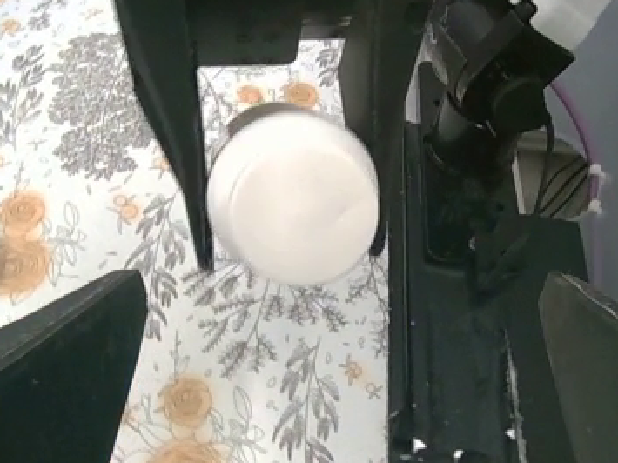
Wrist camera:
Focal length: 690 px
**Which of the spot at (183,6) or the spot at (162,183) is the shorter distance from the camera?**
spot at (183,6)

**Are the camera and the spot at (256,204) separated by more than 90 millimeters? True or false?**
true

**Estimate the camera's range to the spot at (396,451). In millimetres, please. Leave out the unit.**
384

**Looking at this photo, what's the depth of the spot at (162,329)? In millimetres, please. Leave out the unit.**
413

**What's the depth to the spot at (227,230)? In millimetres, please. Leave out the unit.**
180

